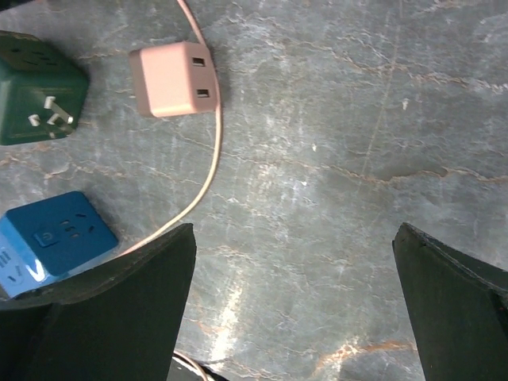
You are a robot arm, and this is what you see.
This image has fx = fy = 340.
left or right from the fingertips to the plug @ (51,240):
left
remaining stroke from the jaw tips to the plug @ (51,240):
2 inches
